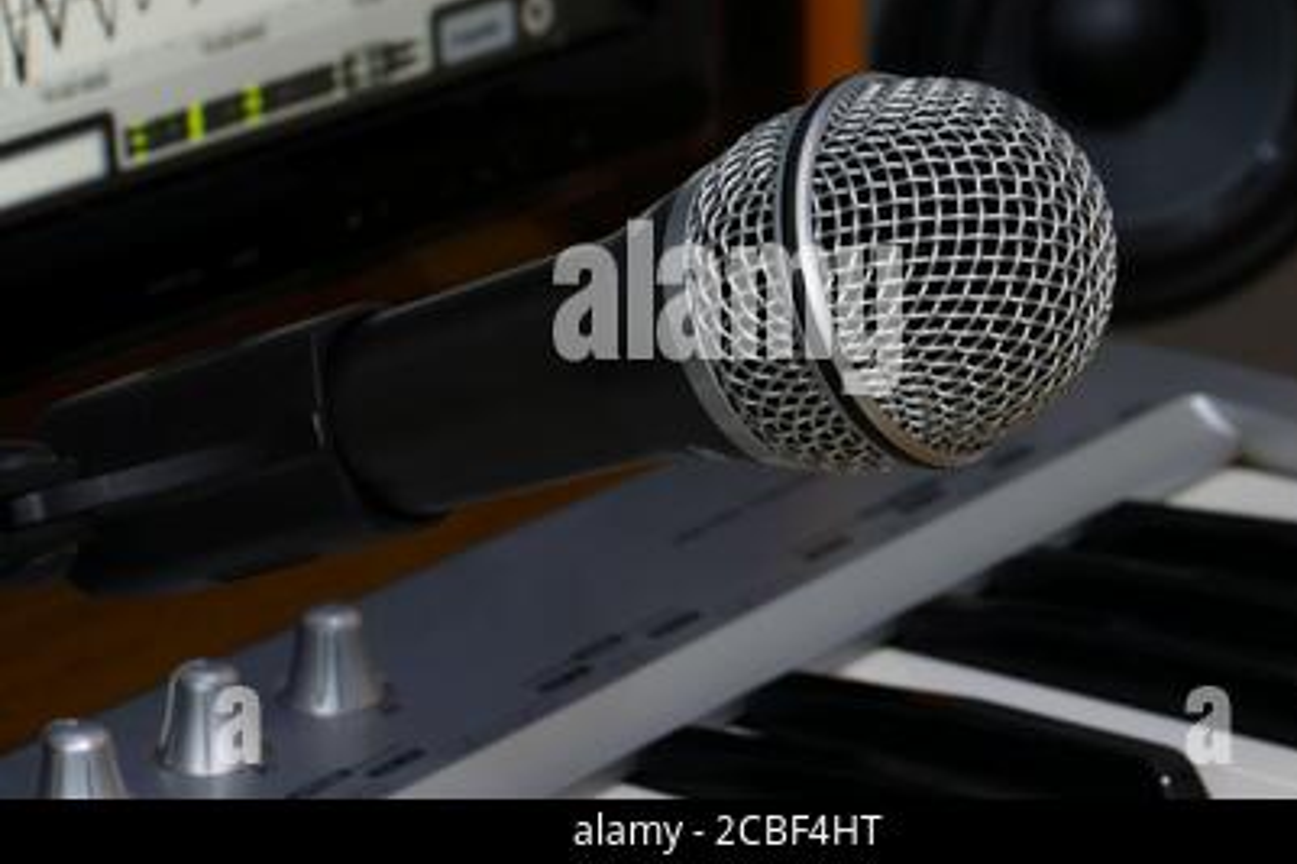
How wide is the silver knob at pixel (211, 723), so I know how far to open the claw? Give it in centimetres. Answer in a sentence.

A grasp on the silver knob at pixel (211, 723) requires a jaw opening of about 1.4 centimetres.

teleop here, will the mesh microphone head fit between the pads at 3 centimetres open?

no

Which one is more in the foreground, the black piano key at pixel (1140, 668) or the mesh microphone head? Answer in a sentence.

In the depth comparison of the black piano key at pixel (1140, 668) and the mesh microphone head, the closer one is the mesh microphone head.

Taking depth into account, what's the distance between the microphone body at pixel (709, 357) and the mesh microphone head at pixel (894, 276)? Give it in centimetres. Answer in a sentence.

The microphone body at pixel (709, 357) and the mesh microphone head at pixel (894, 276) are 2.4 centimetres apart.

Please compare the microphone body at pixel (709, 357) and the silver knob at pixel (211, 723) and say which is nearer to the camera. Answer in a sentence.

Of the two, the microphone body at pixel (709, 357) and the silver knob at pixel (211, 723), the one nearest the camera is the microphone body.

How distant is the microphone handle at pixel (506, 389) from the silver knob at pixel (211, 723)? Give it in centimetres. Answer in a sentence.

The 3D distance between the silver knob at pixel (211, 723) and the microphone handle at pixel (506, 389) comes to 14.7 centimetres.

